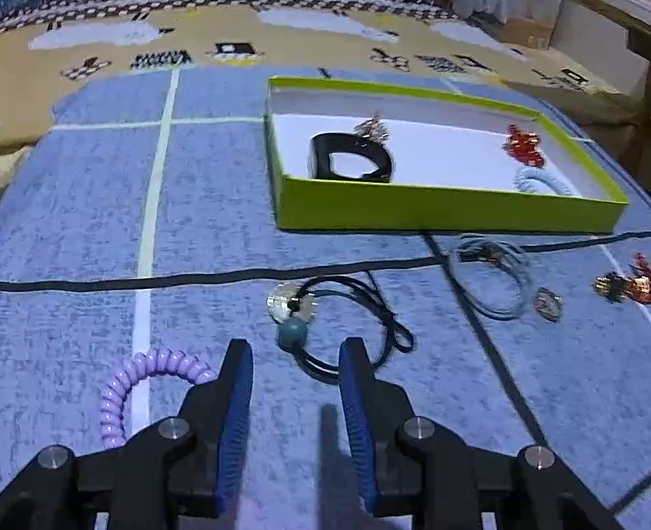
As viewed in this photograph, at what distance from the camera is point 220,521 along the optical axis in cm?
11.5

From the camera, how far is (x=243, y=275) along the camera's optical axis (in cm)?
19.2

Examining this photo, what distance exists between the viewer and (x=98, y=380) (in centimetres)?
14.0

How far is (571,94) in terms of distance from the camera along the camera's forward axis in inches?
30.38

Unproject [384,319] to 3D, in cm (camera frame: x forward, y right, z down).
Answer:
(18.6, 2.7, 2.5)

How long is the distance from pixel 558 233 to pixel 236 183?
229 millimetres

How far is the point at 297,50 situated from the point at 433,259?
60.7cm

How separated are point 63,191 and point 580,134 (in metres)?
0.55

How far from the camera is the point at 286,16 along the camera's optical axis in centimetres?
88.4

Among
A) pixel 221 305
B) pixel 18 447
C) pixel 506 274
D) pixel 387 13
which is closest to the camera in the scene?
pixel 18 447

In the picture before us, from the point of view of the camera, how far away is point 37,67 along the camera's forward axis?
0.52 metres

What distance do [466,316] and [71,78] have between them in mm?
620

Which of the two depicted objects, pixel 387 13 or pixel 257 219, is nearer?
pixel 257 219

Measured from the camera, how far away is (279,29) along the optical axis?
2.539 ft

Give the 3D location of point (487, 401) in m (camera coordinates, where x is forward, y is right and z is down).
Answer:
(0.164, 0.073, 0.061)

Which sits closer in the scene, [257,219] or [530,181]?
[257,219]

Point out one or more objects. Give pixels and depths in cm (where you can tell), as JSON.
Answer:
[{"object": "black band", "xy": [353, 165]}, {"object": "green tray", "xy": [445, 209], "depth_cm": 22.8}, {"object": "black cord necklace", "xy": [339, 314]}, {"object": "purple coil tie", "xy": [142, 386]}, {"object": "grey bracelet", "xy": [494, 281]}]

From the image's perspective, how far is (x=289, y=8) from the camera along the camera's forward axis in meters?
0.97
